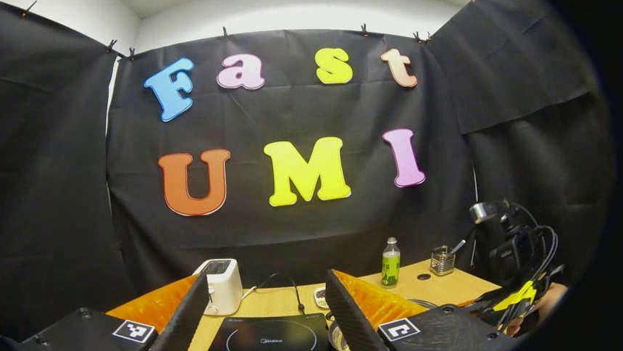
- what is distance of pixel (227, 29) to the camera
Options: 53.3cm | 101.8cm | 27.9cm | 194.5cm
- 101.8cm
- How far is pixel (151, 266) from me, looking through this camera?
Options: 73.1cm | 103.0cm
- 73.1cm
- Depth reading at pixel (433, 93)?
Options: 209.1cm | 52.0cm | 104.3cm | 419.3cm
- 104.3cm
